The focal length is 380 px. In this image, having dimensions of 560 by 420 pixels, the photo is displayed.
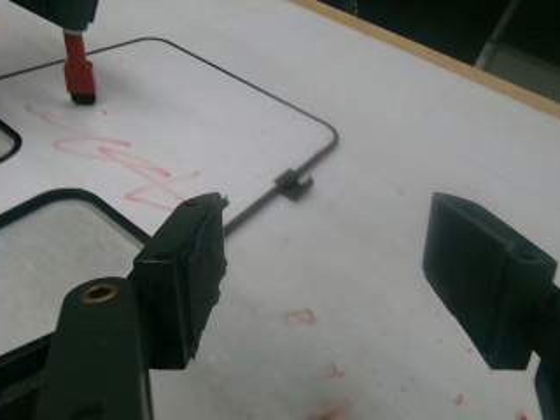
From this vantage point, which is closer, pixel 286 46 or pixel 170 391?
pixel 170 391

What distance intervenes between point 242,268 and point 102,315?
123 mm

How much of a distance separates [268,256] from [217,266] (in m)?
0.099

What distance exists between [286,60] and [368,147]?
0.457ft

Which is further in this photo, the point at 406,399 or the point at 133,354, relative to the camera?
the point at 406,399

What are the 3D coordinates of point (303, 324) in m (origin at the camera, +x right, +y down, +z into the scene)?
(0.011, 0.052, 0.171)

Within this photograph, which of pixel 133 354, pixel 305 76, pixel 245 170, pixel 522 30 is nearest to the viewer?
pixel 133 354

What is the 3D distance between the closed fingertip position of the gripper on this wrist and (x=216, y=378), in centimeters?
7.9

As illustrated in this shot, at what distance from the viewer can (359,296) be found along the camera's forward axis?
185mm

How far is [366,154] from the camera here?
270 millimetres

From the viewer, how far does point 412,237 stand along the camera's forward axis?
0.218 metres

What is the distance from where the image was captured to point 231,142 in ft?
0.826

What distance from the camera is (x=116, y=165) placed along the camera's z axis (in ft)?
0.726

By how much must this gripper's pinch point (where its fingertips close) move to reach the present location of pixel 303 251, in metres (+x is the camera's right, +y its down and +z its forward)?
(-0.001, 0.013, 0.089)

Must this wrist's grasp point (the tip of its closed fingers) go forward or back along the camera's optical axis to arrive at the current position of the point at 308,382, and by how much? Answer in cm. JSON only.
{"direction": "forward", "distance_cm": 4.1}

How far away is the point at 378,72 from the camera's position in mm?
370

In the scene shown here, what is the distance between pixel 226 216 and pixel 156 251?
13.0 centimetres

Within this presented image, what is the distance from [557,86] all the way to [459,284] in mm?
1674

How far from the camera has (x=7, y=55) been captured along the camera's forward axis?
0.957ft

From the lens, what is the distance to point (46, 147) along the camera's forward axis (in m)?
0.223

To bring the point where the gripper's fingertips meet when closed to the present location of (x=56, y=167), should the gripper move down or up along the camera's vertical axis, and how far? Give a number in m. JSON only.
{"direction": "up", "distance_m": 0.032}

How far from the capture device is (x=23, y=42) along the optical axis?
30.8 centimetres

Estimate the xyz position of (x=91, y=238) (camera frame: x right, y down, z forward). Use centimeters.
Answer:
(-9.1, 1.4, 18.7)

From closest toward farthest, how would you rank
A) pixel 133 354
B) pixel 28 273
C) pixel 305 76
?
1. pixel 133 354
2. pixel 28 273
3. pixel 305 76

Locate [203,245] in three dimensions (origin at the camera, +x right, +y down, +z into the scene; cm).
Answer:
(-1.7, 0.8, 8.5)

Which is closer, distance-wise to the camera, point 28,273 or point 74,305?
point 74,305

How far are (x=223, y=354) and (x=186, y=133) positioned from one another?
14.9 centimetres
